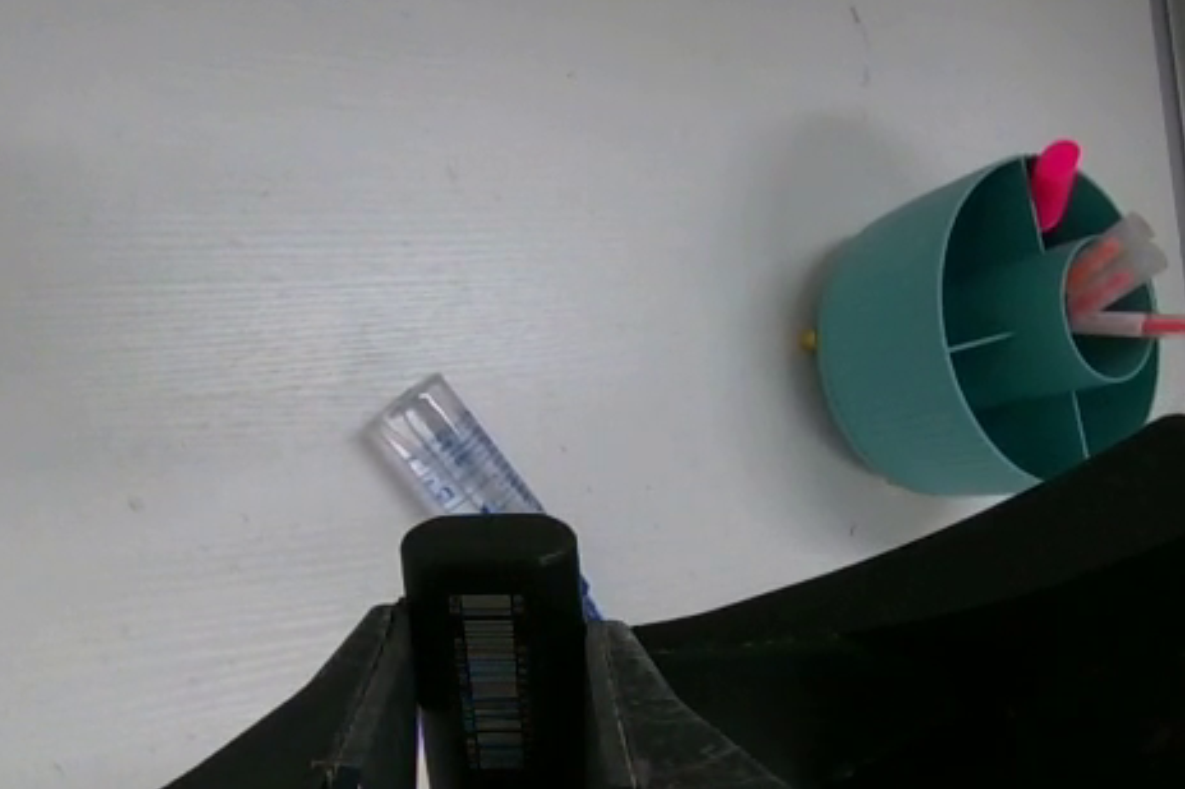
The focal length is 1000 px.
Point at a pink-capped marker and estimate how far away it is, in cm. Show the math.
Pixel: (1053, 169)
Edges: (1040, 227), (1060, 140)
Span in the image = sqrt((1060 - 1040)**2 + (227 - 140)**2) = 89 px
Actual span ~ 3.7 cm
Distance from the camera = focal length * actual span / span in the image = 1000 * 3.7 / 89 = 41.6 cm
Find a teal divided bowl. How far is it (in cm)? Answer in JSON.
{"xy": [941, 425], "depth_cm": 42.8}
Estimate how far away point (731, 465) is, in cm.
46.9
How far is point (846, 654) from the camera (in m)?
0.15
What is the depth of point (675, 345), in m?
0.46
